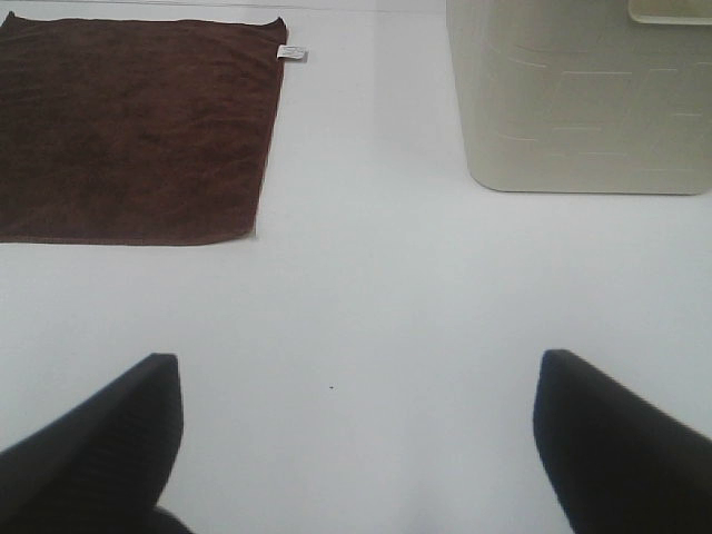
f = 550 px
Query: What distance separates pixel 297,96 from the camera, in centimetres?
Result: 57.2 cm.
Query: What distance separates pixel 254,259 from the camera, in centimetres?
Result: 44.5 cm.
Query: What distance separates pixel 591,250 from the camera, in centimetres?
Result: 45.1 cm.
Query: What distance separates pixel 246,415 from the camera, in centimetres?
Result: 36.7 cm.
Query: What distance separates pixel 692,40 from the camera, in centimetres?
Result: 36.3 cm.
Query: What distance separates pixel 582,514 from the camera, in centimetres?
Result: 10.1 cm.
